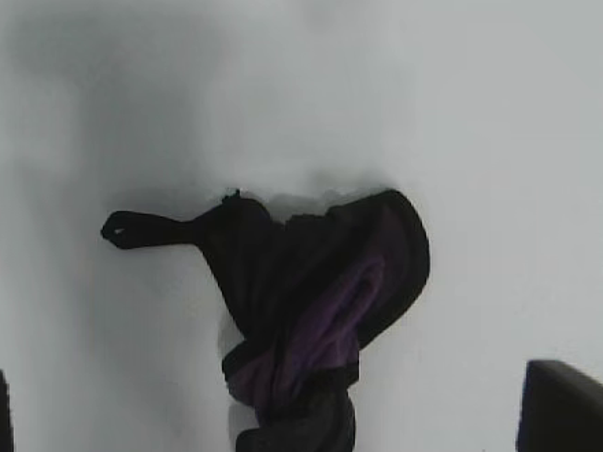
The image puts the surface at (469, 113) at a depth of 26.5 cm.
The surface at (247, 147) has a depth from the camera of 28.6 cm.
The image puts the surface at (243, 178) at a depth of 28.7 cm.
